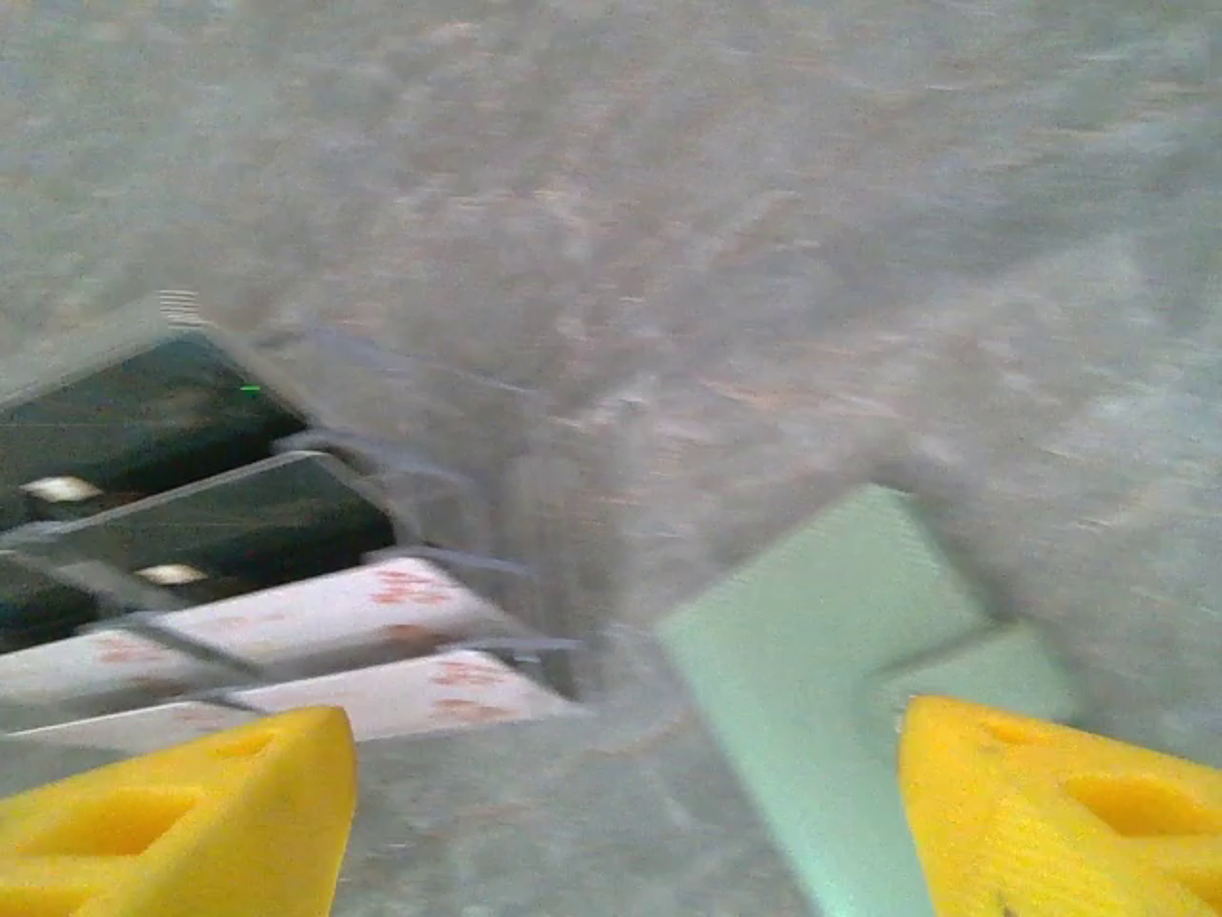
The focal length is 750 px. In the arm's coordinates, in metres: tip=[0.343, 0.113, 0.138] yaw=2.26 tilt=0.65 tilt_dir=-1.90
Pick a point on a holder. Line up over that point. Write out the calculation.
Holder: at (841, 669)
Going straight down, the gripper lands at: (779, 617)
Offset right in the image ≈ 0.016 m
Offset up in the image ≈ -0.014 m
Image right, in the arm's axes = (cos(yaw), sin(yaw)) = (cos(2.26), sin(2.26)) = (-0.636, 0.772)
Image up, in the arm's axes = (-sin(yaw), cos(yaw)) = (-0.772, -0.636)
Move = offset right × image right + offset up × image up = 0.016 × (-0.636, 0.772) + (-0.014) × (-0.772, -0.636) = (0.001, 0.021) m
Target = tip + move = (0.343, 0.113) + (0.001, 0.021) = (0.344, 0.134) m
Length of the move = √(0.001² + 0.021²) = 0.021 m
Lined up before moving (within 0.02 m)? 0.021 ≥ 0.02, so no
